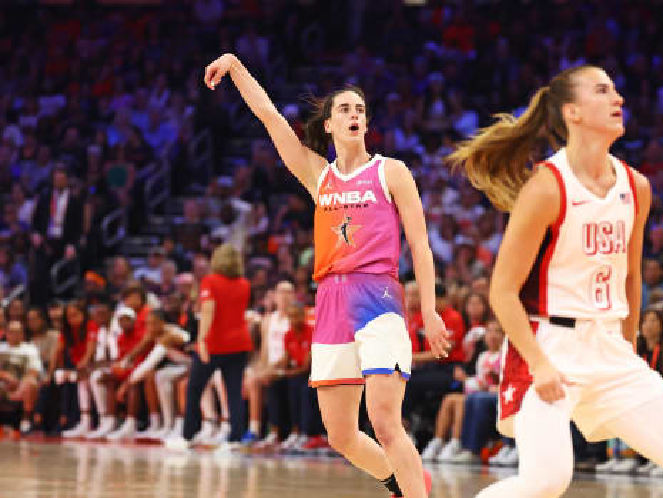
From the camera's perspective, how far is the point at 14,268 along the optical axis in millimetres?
31755

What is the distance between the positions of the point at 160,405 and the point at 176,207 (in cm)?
901

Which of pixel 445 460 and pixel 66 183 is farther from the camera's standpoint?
pixel 66 183

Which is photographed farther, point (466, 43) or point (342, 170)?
point (466, 43)

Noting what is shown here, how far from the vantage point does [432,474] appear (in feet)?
60.9

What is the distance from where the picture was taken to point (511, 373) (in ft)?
25.6

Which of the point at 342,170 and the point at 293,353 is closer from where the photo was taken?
the point at 342,170

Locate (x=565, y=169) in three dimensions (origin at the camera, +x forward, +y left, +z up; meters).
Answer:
(7.76, -0.81, 0.28)

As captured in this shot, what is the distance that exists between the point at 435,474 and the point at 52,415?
978cm

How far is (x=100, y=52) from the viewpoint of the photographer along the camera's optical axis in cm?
4049

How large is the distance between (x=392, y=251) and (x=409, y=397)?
36.5 feet

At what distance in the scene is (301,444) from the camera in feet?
75.7

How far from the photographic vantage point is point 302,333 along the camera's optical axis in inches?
921

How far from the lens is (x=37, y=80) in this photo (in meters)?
39.6

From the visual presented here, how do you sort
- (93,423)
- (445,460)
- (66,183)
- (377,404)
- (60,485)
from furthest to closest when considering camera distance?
(66,183) → (93,423) → (445,460) → (60,485) → (377,404)

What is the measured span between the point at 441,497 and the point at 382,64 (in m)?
20.6

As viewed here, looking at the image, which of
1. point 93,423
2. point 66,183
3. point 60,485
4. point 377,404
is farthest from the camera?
point 66,183

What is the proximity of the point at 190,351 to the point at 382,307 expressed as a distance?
1490 centimetres

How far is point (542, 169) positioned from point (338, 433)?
133 inches

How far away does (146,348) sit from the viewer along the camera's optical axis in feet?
84.4

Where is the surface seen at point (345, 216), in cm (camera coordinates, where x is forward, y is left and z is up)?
(1093, -7, 16)

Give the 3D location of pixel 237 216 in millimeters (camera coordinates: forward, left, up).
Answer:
(30886, 1297, 452)

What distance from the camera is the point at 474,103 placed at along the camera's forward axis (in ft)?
107
